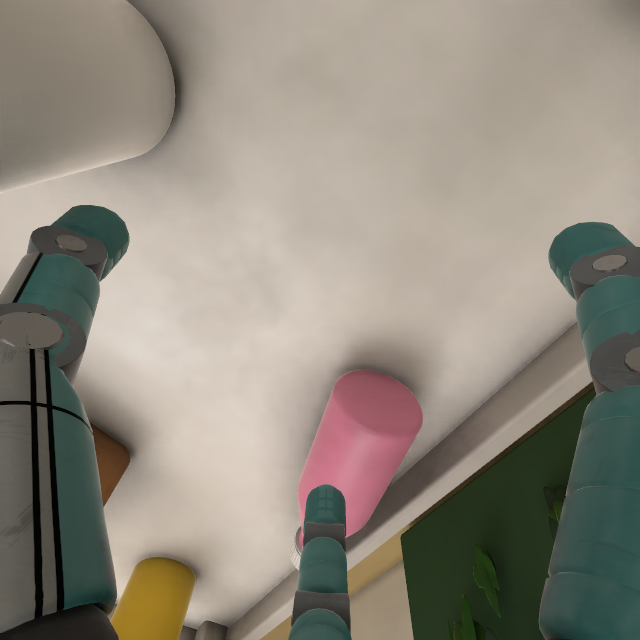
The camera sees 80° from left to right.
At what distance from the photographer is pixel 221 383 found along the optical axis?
0.260 m

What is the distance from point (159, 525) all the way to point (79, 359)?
13.78 inches

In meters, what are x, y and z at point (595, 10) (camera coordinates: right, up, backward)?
(0.111, 0.125, -0.152)

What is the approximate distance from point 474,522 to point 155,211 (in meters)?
1.388

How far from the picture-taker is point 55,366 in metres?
0.065

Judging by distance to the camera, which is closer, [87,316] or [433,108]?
[87,316]

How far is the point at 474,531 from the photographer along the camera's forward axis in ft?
3.983

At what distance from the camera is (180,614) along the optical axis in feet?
1.153

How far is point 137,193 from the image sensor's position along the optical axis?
198mm

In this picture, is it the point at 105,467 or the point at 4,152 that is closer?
the point at 4,152

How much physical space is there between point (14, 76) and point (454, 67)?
0.159 meters

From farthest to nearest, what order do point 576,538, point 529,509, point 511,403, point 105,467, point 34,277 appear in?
point 529,509 → point 105,467 → point 511,403 → point 34,277 → point 576,538

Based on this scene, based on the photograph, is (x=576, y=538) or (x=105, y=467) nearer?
(x=576, y=538)

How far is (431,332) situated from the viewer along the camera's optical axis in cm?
23.1

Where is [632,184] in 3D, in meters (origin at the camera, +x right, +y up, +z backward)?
(0.152, 0.066, -0.183)

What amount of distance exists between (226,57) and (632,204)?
20.7 cm

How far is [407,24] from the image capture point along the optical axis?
0.516ft

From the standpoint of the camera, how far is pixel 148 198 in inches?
7.83

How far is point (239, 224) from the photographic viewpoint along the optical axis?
0.667 feet

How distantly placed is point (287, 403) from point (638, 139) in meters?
0.240

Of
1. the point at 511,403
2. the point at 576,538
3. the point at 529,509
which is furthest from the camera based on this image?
the point at 529,509

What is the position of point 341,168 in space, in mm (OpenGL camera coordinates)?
(11, 75, -187)

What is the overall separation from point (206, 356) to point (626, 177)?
251 mm
